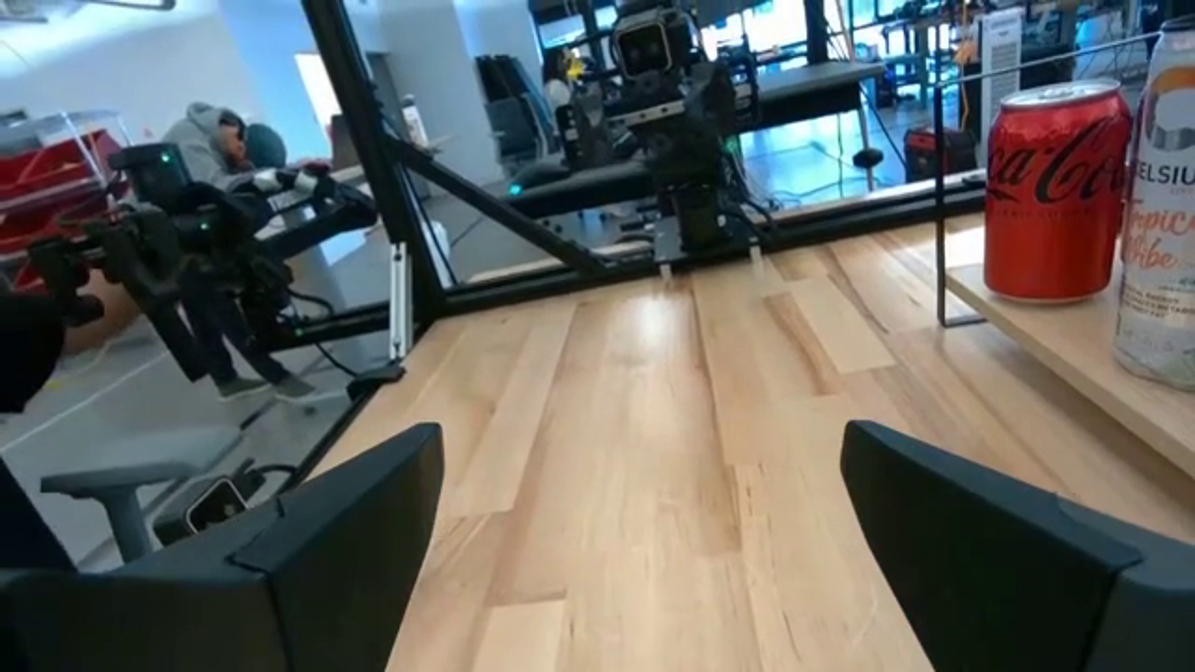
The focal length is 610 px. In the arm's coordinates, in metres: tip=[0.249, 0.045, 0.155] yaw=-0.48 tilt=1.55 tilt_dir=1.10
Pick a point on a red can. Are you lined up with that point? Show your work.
Red can: at (1065, 122)
Going straight down, the gripper lands: below the image
Error right in the image ~ 0.248 m
Error up in the image ~ 0.251 m
Image right, in the arm's axes = (cos(yaw), sin(yaw)) = (cos(-0.48), sin(-0.48)) = (0.887, -0.462)
Image up, in the arm's axes = (-sin(yaw), cos(yaw)) = (0.462, 0.887)
Move = error right * image right + error up * image up = 0.248 * (0.887, -0.462) + 0.251 * (0.462, 0.887) = (0.336, 0.108) m
New position = tip + move = (0.249, 0.045) + (0.336, 0.108) = (0.585, 0.153) m
Length of the move = sqrt(0.336**2 + 0.108**2) = 0.353 m
Lined up (within 0.02 m)? 0.353 >= 0.02, so no
